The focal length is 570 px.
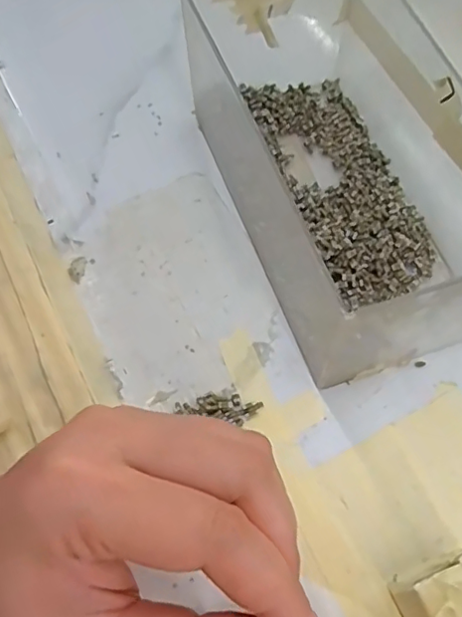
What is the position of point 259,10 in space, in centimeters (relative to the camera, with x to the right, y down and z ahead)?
(1.4, -13.8, 28.5)

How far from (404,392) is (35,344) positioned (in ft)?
0.539

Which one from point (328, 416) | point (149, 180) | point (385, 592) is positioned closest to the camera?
point (385, 592)

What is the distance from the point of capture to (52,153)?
310mm

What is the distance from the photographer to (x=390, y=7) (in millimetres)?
271

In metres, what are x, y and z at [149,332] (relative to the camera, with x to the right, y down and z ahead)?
(-0.037, 0.012, 0.260)

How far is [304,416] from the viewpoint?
0.786ft

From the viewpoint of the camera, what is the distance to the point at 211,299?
272mm

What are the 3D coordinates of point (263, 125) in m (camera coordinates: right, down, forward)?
(0.017, -0.094, 0.310)

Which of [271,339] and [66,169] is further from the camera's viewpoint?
[66,169]

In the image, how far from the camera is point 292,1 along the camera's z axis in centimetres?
28.9

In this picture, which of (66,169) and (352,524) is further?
(66,169)

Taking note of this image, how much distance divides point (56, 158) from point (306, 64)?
0.142 metres

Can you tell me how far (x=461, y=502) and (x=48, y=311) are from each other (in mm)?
198

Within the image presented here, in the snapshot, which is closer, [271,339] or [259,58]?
[271,339]

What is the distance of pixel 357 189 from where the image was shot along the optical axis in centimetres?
29.2

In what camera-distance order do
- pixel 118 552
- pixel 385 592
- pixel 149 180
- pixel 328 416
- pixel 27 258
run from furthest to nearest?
1. pixel 149 180
2. pixel 27 258
3. pixel 328 416
4. pixel 385 592
5. pixel 118 552

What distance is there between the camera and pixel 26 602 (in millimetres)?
140

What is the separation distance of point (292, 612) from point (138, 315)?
16.0 centimetres

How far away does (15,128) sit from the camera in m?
0.322

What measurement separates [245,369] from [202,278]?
0.174ft

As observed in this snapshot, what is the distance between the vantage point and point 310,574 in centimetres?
20.9

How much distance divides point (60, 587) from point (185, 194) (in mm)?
208
